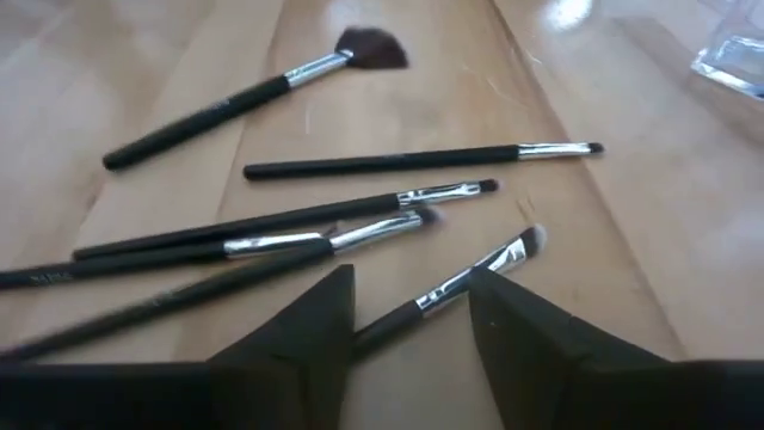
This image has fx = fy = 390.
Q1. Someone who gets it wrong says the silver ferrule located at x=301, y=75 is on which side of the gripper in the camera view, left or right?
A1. right

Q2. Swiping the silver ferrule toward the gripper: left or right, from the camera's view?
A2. right

